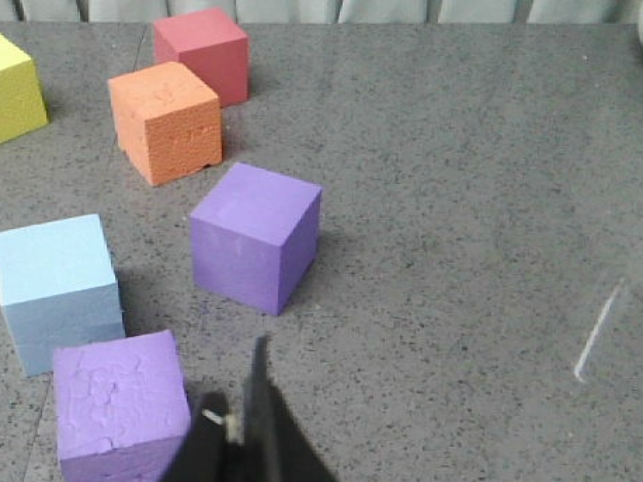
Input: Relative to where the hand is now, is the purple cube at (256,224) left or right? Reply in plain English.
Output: right
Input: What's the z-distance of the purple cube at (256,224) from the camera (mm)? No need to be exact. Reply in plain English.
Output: Around 395mm.
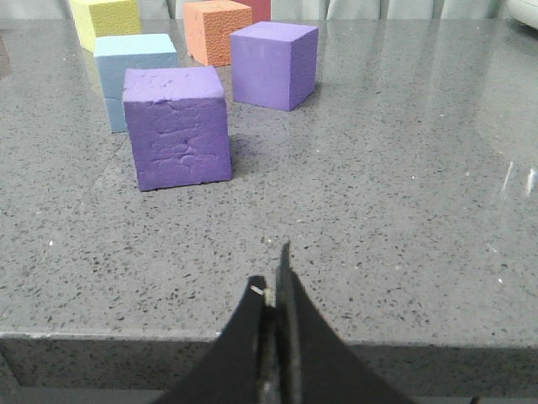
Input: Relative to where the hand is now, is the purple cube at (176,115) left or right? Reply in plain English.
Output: left
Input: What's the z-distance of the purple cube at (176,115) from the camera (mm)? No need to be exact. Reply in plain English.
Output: Around 242mm.
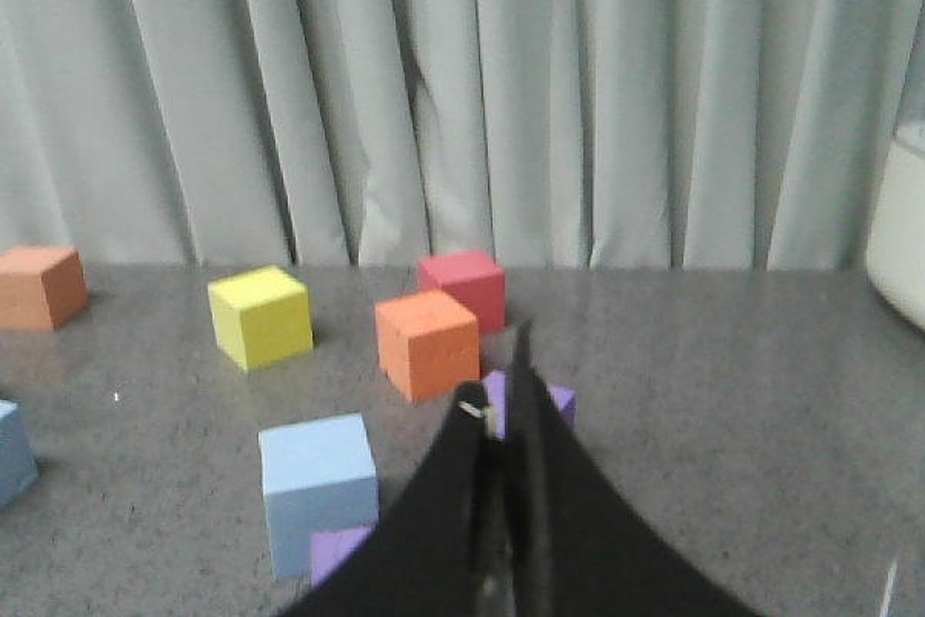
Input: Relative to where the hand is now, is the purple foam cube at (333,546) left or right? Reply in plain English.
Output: left
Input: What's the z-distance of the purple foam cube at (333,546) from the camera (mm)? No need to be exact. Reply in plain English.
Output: Around 367mm.
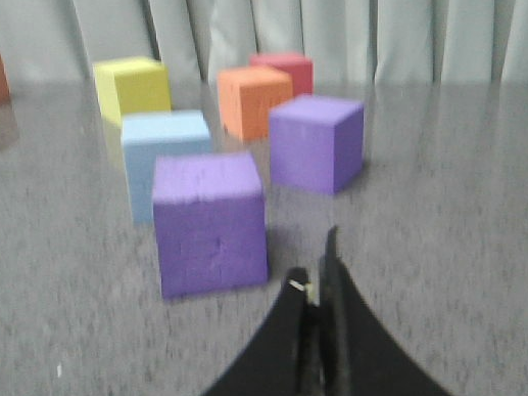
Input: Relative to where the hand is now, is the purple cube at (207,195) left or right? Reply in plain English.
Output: left
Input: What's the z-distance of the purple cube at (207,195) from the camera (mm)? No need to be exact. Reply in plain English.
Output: Around 265mm.
